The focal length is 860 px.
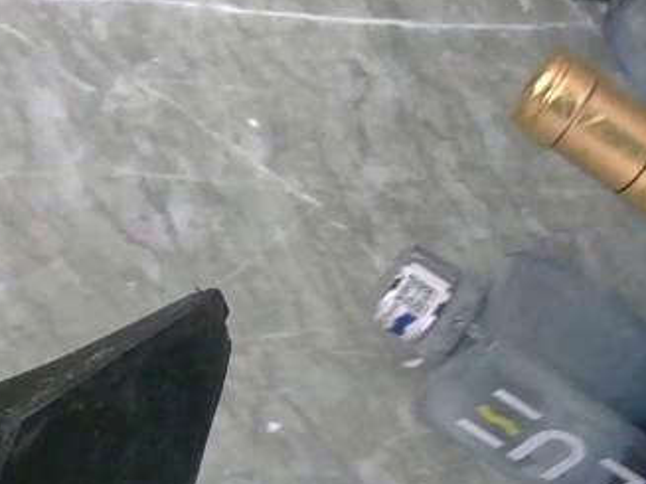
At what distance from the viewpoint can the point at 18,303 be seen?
15.45 inches

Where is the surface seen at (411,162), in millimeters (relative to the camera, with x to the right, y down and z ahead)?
(41, -36, 392)

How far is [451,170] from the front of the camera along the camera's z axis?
39.3 centimetres

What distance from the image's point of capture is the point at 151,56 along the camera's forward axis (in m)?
0.389

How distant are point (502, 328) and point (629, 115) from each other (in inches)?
3.44

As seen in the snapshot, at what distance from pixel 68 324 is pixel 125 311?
2.3cm

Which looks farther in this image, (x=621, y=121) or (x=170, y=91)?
(x=170, y=91)

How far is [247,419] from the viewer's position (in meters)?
0.396

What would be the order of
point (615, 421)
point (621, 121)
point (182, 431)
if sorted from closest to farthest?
1. point (182, 431)
2. point (621, 121)
3. point (615, 421)

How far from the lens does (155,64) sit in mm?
389

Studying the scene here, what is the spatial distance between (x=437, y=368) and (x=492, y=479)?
11.3 cm

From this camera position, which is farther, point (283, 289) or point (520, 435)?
point (283, 289)

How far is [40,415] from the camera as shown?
0.329 ft

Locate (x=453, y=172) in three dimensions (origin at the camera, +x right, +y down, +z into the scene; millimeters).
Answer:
(61, -32, 393)

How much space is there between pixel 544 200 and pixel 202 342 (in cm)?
28.0

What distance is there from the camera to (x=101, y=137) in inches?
15.36

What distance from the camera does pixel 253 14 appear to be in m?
0.389

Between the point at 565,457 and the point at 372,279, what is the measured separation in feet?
0.413

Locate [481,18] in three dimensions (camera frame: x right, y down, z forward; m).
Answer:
(0.073, -0.104, 0.390)

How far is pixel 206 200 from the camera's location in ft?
1.285

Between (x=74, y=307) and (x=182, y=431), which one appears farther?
(x=74, y=307)

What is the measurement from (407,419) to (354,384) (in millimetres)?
30

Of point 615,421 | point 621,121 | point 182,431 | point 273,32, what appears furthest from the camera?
point 273,32
